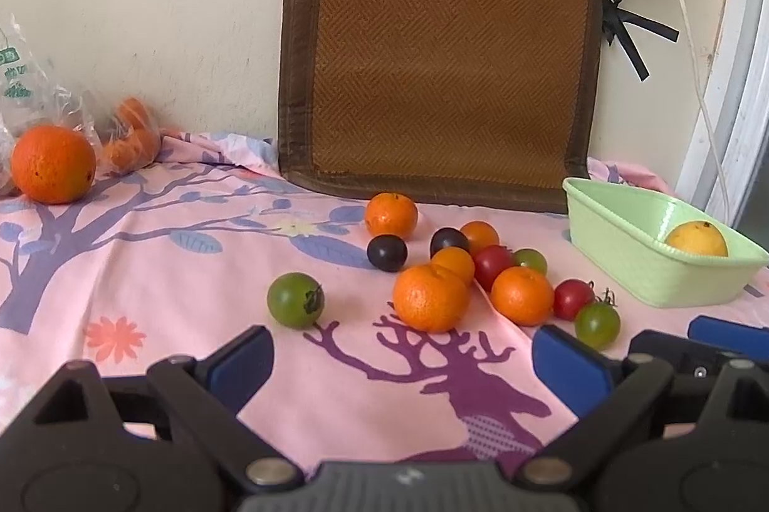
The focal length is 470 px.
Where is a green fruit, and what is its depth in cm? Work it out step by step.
Position in the image: (294, 300)
Endpoints: (271, 285), (319, 315)
Apparent size = sqrt((319 - 271)^2 + (315 - 285)^2) = 57 px
Physical size: about 2.8 cm
Depth = focal length * physical size / apparent size = 470 * 2.8 / 57 = 23.1 cm
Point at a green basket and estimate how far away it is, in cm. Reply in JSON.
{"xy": [622, 226], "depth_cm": 32.6}
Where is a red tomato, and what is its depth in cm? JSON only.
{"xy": [573, 294], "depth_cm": 27.4}
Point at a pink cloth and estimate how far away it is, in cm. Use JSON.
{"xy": [165, 263], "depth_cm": 25.4}
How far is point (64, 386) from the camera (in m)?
0.074
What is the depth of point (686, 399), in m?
0.078
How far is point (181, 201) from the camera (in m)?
0.344
